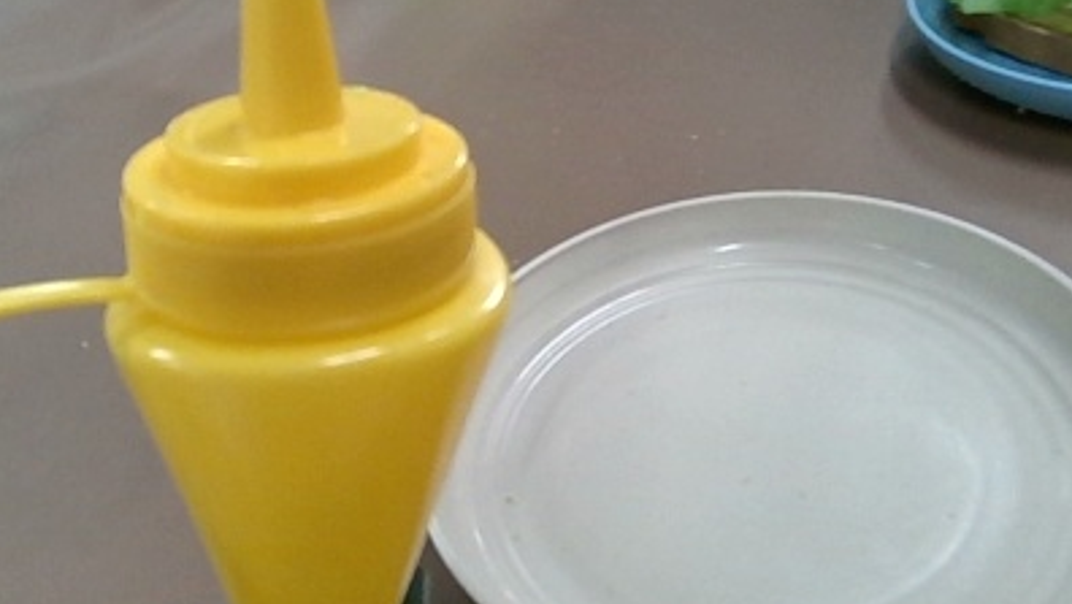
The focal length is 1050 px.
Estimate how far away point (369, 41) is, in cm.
62.6
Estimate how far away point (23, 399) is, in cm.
41.8
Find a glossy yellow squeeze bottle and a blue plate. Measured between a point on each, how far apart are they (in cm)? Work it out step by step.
Glossy yellow squeeze bottle: pixel (304, 331), depth: about 10.0 cm
Blue plate: pixel (973, 60), depth: about 40.9 cm
Gap across the image: about 24.0 cm
Depth gap = 40.9 - 10.0 = 30.9 cm
Total distance = sqrt(gap across the image^2 + depth gap^2) = sqrt(24.0^2 + 30.9^2) = 39.1 cm
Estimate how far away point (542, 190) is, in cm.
45.4
